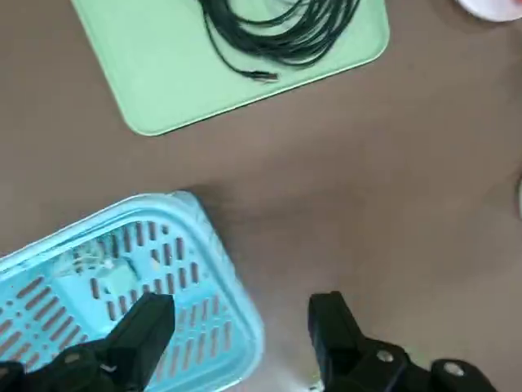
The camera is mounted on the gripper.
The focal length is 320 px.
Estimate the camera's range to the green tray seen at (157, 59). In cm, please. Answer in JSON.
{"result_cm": 42.0}
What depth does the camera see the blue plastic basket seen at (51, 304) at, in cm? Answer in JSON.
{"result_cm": 46.5}
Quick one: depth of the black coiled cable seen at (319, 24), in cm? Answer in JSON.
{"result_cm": 41.5}
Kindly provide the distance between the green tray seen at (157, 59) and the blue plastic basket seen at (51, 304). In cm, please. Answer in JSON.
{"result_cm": 38.8}
